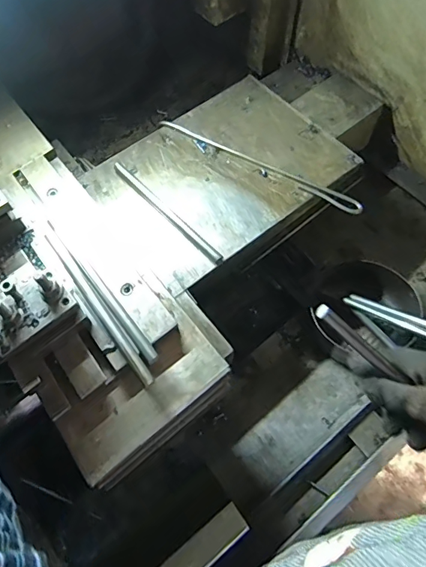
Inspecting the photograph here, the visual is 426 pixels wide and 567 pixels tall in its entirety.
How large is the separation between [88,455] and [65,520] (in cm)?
31.4

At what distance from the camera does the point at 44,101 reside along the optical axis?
100.8cm

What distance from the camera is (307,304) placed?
3.038ft

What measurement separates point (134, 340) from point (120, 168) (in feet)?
1.120

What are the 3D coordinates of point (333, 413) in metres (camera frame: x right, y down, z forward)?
(0.204, 0.217, 0.846)

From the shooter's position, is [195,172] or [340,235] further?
[340,235]

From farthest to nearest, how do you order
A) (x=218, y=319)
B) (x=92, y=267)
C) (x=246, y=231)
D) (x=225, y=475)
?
1. (x=218, y=319)
2. (x=225, y=475)
3. (x=246, y=231)
4. (x=92, y=267)

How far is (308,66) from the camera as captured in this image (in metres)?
0.992

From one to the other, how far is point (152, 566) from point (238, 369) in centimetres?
33.3

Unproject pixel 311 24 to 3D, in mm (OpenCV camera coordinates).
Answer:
(216, -566, 938)

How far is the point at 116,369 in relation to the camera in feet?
1.792

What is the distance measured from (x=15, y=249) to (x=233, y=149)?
41.5 cm

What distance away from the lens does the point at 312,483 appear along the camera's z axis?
80.1 centimetres

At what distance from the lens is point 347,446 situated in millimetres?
808

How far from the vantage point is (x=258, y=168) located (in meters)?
0.778

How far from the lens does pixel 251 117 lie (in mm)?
829

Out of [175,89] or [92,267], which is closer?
[92,267]

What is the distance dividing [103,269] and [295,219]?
0.349m

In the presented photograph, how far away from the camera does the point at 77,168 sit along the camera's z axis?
77.3 centimetres

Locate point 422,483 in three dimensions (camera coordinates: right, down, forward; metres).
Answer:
(0.591, 0.557, 1.465)

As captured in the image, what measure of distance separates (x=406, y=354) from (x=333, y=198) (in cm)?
32.7

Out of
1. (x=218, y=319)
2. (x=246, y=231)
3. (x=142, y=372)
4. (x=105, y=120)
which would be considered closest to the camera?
(x=142, y=372)

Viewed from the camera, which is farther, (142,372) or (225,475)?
(225,475)
